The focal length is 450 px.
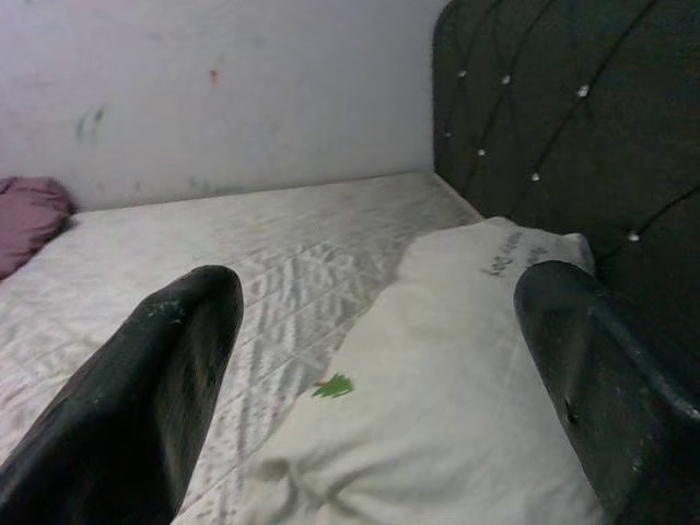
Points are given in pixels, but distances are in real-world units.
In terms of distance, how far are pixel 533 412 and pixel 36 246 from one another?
51.61 inches

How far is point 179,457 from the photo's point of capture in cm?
7.2

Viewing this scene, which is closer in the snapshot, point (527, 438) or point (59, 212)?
point (527, 438)

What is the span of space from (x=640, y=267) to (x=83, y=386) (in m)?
0.700

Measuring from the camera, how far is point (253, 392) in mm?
656

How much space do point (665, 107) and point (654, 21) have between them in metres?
0.108

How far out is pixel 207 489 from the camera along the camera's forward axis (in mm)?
521

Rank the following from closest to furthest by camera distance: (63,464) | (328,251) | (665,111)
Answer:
1. (63,464)
2. (665,111)
3. (328,251)

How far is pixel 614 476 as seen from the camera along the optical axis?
7.2cm

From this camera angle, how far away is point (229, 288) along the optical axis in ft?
0.315

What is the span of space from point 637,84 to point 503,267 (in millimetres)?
294

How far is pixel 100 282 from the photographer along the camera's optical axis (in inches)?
39.74

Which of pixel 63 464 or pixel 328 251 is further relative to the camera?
pixel 328 251

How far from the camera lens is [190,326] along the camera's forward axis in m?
0.074

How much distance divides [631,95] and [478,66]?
0.519 metres

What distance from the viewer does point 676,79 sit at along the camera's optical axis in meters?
0.518

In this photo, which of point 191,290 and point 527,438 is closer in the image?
point 191,290

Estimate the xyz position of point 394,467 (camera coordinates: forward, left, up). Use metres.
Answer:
(0.402, -0.037, -0.184)

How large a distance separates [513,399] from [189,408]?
15.71 inches

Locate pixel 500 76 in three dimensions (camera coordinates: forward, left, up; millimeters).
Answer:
(935, -312, 398)

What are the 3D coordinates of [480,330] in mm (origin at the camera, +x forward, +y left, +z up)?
(486, -140, -73)

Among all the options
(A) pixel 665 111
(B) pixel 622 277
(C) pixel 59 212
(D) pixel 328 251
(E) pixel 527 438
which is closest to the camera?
(E) pixel 527 438

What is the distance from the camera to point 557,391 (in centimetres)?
8.9
